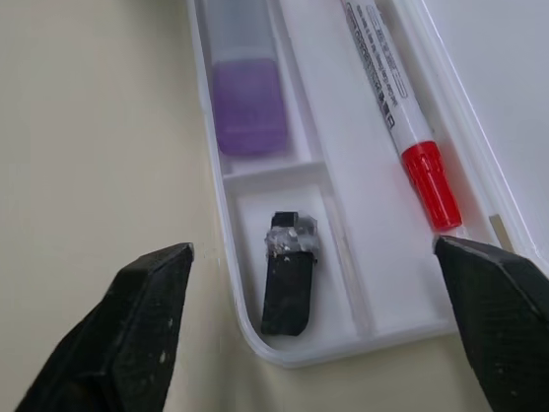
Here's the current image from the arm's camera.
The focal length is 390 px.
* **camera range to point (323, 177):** 0.144 m.
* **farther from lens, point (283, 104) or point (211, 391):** Point (283, 104).
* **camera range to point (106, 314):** 0.066 m.
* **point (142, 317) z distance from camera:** 0.069 m.
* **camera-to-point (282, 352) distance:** 0.120 m.
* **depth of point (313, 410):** 0.116 m.
